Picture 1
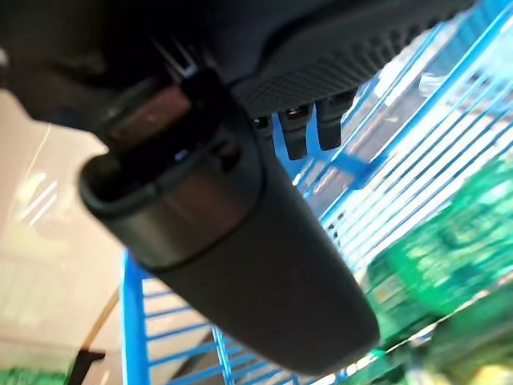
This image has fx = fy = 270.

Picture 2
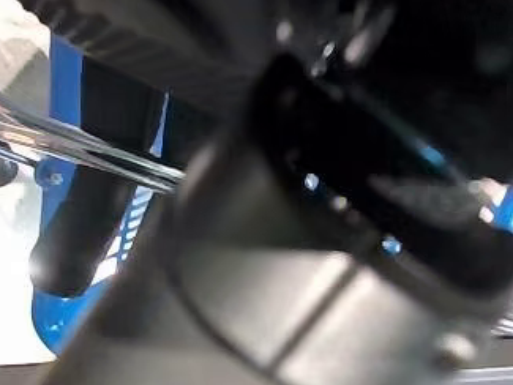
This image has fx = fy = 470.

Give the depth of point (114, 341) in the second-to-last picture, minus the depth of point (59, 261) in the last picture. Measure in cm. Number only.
68.3

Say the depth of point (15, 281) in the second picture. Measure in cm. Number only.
66.5

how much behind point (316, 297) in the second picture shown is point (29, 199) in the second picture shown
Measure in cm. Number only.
57.3

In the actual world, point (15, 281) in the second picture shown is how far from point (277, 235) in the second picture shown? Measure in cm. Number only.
71.3

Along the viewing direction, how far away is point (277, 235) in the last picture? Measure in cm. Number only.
4.4

